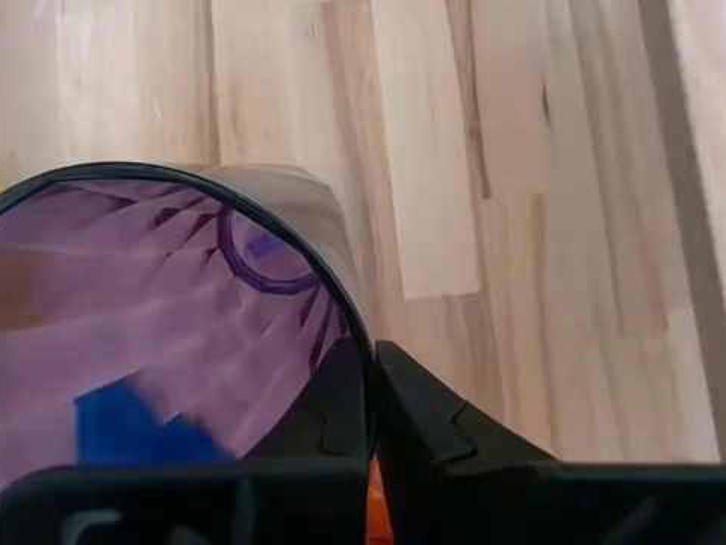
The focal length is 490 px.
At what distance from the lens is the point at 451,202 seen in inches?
10.75

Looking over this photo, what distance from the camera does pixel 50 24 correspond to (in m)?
0.273

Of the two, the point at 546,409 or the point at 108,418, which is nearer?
the point at 108,418

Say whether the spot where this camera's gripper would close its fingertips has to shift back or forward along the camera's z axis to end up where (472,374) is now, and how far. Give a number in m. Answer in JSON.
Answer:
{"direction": "forward", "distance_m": 0.154}

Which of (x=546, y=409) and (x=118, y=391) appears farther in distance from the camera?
(x=546, y=409)

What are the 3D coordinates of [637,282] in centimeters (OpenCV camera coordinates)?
(14.8, 0.5, 27.3)

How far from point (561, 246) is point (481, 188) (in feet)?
0.175

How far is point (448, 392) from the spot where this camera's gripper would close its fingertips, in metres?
0.033

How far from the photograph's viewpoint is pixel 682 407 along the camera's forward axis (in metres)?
0.266

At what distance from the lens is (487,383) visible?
0.263 metres

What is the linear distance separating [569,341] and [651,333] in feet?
0.144

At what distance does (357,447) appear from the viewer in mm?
62

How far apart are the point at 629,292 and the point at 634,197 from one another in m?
0.053

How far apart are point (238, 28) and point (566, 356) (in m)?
0.259

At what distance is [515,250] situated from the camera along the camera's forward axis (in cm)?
27.2

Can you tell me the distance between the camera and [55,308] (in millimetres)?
127

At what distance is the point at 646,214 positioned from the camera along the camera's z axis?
0.913 ft

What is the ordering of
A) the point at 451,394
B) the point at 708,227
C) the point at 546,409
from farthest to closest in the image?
the point at 546,409, the point at 708,227, the point at 451,394

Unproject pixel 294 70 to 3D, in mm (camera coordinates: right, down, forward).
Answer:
(-40, -115, 276)

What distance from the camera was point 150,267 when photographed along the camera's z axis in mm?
148

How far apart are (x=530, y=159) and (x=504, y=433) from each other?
0.240 metres

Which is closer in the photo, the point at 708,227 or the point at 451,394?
the point at 451,394

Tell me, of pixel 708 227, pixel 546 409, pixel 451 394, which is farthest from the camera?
pixel 546 409

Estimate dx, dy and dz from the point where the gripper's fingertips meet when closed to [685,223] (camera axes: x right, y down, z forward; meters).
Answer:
(0.080, -0.032, 0.021)

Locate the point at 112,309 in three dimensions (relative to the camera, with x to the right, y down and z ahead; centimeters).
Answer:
(-7.5, 1.1, 14.0)

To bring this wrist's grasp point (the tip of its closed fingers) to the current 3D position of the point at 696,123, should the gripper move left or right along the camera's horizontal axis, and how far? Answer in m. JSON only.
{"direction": "right", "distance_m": 0.080}

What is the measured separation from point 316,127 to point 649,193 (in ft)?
0.616
